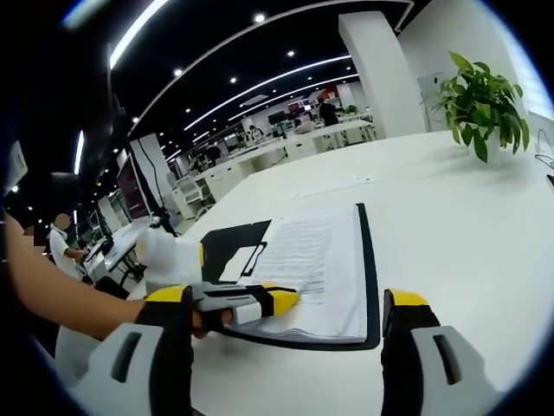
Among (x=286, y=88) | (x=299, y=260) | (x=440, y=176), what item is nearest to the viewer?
(x=299, y=260)

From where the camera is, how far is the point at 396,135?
2.145 meters

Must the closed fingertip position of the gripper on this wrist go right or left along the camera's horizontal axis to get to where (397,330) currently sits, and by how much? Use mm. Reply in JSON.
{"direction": "right", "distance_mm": 68}

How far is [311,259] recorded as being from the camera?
0.288 meters

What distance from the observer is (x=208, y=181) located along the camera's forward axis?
9.389 ft

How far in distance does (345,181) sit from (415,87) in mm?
2696

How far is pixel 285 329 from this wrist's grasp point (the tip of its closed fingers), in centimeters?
10.0

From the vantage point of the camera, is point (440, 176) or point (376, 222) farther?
point (440, 176)

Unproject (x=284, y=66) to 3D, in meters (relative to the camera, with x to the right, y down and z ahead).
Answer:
(-0.005, -3.965, 3.811)

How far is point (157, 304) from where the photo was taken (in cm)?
9.9

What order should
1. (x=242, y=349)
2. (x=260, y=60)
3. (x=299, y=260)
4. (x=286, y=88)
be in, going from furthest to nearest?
(x=286, y=88) > (x=260, y=60) > (x=299, y=260) > (x=242, y=349)

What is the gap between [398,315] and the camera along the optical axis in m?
0.096

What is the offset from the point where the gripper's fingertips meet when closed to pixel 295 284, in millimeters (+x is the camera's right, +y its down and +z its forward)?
(12, 43, 125)

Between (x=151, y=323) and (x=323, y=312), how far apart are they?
18.2 cm

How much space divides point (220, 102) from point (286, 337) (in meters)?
5.919

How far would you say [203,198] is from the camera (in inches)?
122.24

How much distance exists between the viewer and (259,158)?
3.363 m

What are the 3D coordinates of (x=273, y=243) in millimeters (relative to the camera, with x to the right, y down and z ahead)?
(-24, 63, 374)

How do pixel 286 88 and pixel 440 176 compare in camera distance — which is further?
pixel 286 88

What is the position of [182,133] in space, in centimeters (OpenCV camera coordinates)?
(-329.5, -255.1, 482.9)

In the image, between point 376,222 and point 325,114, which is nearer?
point 376,222

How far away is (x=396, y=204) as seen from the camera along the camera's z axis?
34.5cm

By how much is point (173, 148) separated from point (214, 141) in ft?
4.622

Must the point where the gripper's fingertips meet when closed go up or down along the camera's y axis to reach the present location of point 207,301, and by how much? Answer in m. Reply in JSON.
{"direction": "down", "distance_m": 0.029}

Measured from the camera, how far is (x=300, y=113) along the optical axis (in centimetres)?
462.6

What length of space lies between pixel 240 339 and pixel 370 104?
319.7cm

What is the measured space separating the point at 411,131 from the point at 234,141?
4.991m
